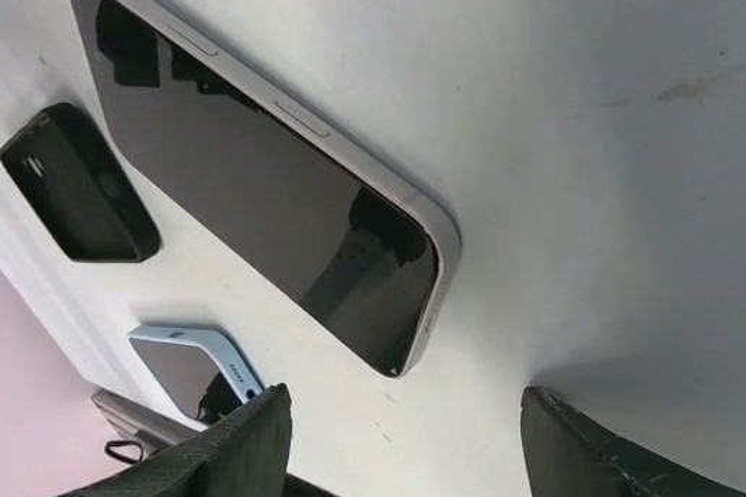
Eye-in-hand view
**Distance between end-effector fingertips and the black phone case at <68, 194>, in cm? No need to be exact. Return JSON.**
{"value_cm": 26}

